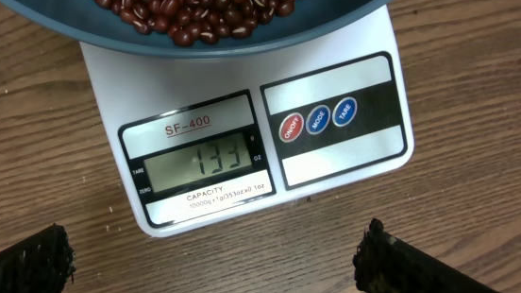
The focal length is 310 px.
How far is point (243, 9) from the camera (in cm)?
12.3
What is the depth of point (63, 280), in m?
0.093
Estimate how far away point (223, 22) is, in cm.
12.4
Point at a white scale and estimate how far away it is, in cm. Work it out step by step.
Location: (242, 133)
Endpoints: (110, 143), (400, 70)
Span in the image = √((400 − 110)² + (143 − 70)²) = 299 px
True span ≈ 15.1 cm
Distance from the camera = focal length × true span ÷ span in the image = 310 × 15.1 ÷ 299 = 15.7 cm
